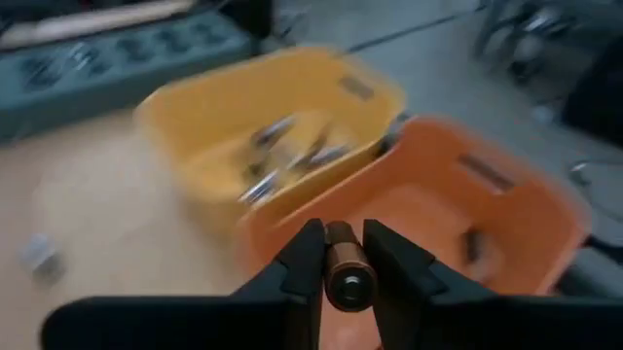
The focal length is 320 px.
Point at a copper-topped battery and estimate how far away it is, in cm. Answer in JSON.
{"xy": [346, 272], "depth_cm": 7.5}
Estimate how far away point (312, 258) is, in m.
0.076
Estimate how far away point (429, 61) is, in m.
2.288
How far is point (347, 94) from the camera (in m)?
0.333
